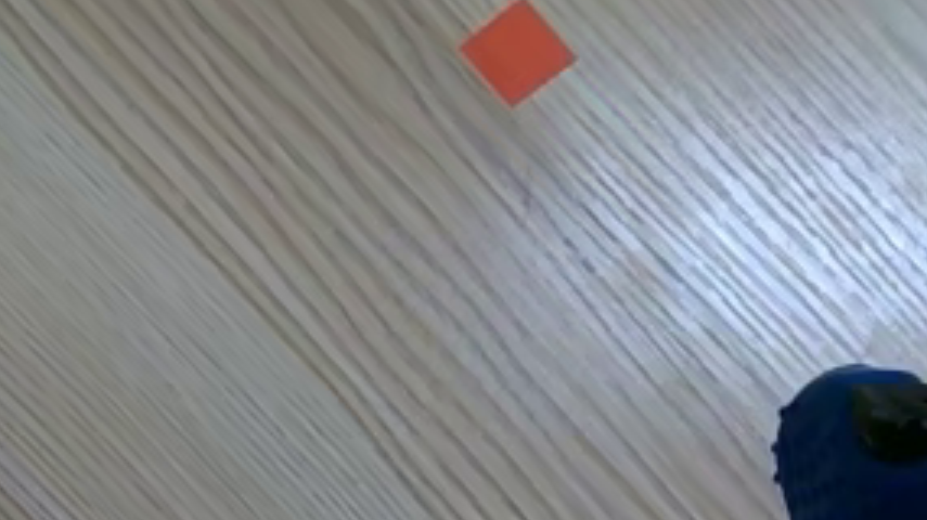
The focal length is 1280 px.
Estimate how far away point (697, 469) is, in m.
0.29
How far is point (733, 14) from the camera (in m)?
0.30
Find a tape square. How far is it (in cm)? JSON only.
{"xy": [515, 47], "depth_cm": 29.6}
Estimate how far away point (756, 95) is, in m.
0.30
